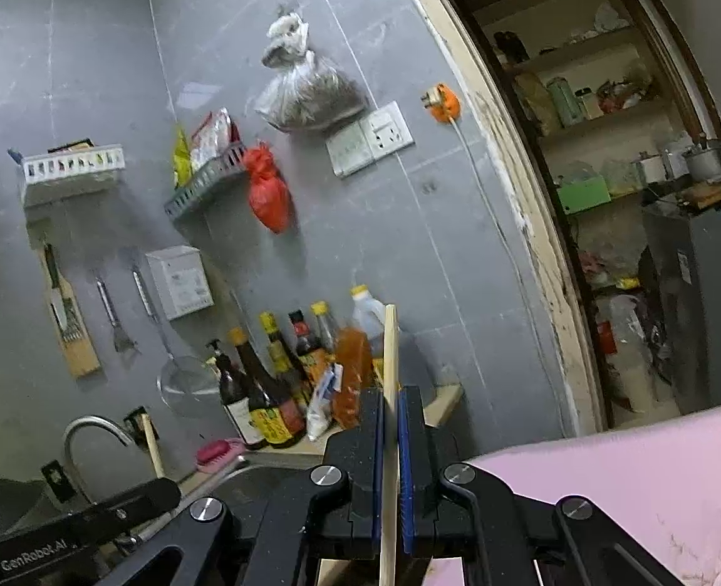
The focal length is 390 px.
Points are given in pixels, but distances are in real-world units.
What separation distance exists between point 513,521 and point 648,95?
202.9cm

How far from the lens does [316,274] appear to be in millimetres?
841

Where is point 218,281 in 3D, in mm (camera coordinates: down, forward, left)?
(-32, 970, 374)

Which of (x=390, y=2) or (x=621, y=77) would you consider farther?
(x=621, y=77)

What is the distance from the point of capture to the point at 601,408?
2.118ft

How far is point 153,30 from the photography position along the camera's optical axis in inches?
36.77

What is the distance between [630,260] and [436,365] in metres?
1.407

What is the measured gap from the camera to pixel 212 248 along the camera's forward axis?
3.235ft

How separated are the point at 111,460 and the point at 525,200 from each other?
3.103 ft

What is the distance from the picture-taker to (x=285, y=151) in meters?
0.788

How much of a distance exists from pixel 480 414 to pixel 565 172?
1.437 meters

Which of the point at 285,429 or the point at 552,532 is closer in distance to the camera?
the point at 552,532

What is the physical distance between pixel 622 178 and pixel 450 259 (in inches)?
54.61

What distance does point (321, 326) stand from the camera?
2.723 feet

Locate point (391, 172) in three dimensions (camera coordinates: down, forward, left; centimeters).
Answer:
(-22.3, 68.3, -5.5)

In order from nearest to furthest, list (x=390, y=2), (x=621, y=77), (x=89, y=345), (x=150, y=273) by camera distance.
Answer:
(x=390, y=2)
(x=89, y=345)
(x=150, y=273)
(x=621, y=77)

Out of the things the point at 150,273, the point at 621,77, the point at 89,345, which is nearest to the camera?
the point at 89,345

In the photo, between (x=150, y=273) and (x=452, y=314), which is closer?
(x=452, y=314)

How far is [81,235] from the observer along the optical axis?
2.280 ft

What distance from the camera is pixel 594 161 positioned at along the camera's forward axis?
5.085 ft

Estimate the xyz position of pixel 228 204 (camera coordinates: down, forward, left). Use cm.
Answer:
(-22.6, 92.3, 33.6)

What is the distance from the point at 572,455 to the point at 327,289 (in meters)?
0.603

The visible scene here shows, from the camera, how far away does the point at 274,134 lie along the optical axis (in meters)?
0.792
